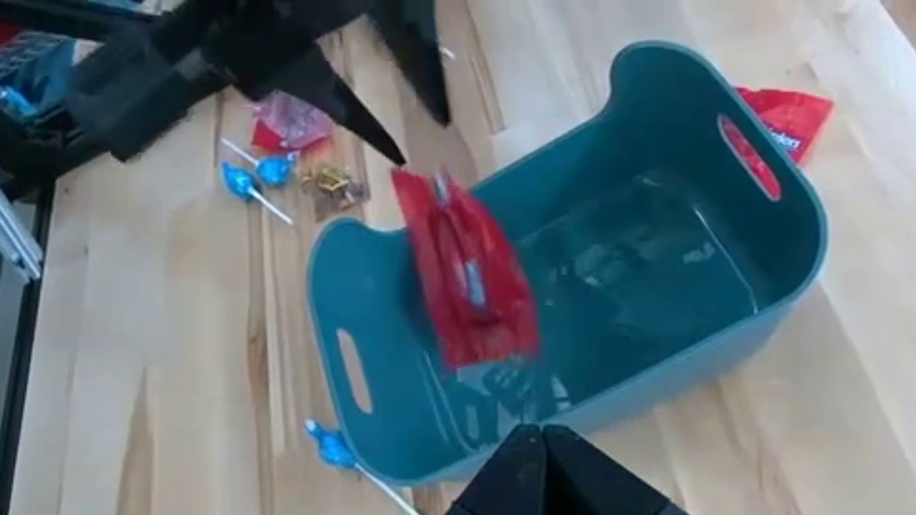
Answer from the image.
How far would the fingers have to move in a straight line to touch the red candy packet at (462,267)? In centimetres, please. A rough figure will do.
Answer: 21 centimetres
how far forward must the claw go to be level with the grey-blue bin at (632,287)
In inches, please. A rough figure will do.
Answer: 8 inches
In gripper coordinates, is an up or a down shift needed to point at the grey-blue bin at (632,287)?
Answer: down
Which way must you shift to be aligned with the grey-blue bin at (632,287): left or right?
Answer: right
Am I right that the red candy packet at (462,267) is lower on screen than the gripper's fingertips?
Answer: no
